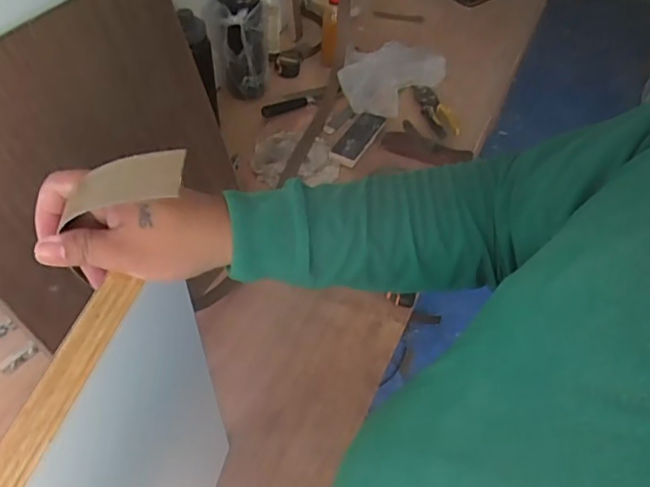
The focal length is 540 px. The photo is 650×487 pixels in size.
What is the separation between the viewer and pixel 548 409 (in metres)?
0.221

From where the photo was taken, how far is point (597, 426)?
0.194 m

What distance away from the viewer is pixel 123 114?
68.9 centimetres

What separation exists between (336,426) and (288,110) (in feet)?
2.343

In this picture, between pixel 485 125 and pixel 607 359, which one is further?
pixel 485 125

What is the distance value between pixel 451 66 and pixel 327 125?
394 millimetres

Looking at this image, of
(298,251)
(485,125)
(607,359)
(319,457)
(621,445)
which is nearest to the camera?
(621,445)

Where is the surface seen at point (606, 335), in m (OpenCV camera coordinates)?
(0.112, 0.036, 0.210)

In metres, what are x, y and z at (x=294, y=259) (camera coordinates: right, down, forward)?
(-0.022, 0.012, 0.392)

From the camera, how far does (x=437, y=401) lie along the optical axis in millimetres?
315

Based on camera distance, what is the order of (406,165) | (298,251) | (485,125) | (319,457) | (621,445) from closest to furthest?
(621,445)
(298,251)
(319,457)
(406,165)
(485,125)

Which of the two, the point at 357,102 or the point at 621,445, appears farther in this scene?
the point at 357,102

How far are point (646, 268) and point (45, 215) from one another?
0.355 metres

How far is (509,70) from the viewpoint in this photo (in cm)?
142.2

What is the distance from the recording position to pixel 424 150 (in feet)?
3.760

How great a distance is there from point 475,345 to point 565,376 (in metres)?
0.088

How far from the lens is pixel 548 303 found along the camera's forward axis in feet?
0.827

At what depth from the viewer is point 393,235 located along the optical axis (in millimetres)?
400

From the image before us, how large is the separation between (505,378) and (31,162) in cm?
56.6

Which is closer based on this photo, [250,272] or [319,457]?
[250,272]

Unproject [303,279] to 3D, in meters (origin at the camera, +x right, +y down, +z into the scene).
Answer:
(-0.016, 0.027, 0.411)

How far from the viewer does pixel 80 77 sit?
2.057 ft

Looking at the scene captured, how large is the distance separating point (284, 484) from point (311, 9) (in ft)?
4.125
